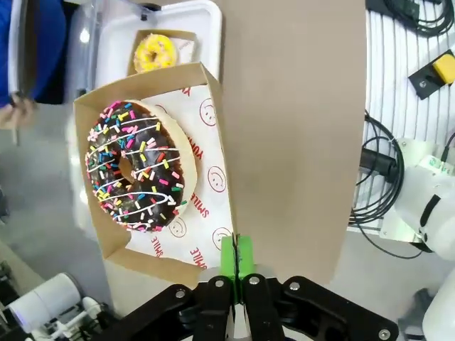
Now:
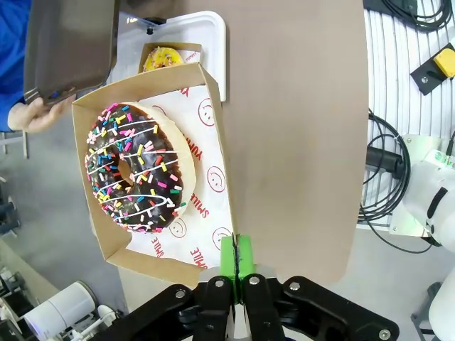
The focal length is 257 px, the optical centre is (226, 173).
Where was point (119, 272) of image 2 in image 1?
[105, 265]
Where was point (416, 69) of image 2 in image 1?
[414, 72]
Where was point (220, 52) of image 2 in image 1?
[215, 44]
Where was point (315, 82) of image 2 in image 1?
[311, 79]
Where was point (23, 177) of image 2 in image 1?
[13, 166]
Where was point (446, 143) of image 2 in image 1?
[442, 149]
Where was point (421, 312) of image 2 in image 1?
[407, 317]
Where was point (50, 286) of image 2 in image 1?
[36, 276]
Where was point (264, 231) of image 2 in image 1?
[251, 229]
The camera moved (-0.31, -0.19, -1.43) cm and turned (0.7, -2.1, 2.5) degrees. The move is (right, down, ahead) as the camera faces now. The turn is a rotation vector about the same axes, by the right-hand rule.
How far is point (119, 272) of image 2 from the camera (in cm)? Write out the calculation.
Same point in image 1: (105, 265)
Lens distortion: too large to triangulate
Depth ≈ 211.8 cm
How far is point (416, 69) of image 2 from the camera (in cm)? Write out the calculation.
Same point in image 1: (414, 72)
Lens distortion: too large to triangulate
Depth ≈ 43.5 cm
